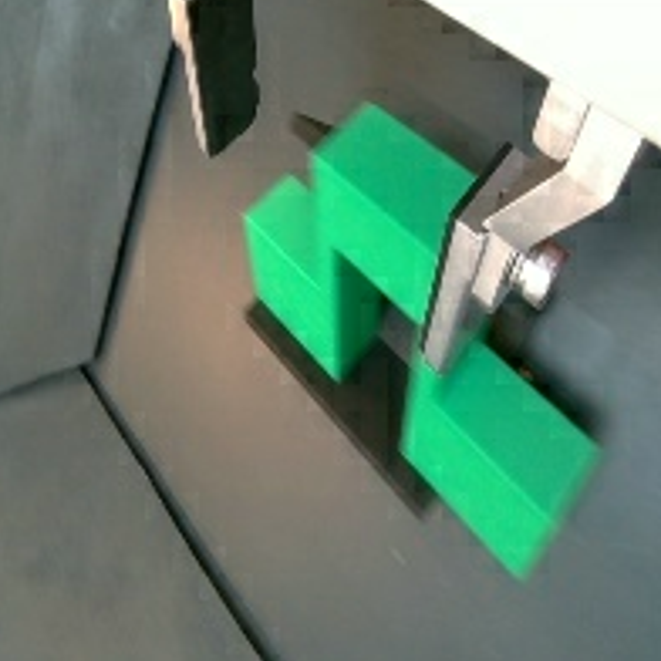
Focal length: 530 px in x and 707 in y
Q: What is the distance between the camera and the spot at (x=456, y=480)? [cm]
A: Roughly 21.3 centimeters.
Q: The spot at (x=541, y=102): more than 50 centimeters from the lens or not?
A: No.
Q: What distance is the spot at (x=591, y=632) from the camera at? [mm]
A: Roughly 229 millimeters.
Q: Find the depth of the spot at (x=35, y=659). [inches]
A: Roughly 13.1 inches.
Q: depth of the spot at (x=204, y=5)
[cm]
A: Roughly 13.5 centimeters.
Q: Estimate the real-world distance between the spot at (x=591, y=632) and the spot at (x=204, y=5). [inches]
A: Roughly 9.2 inches.
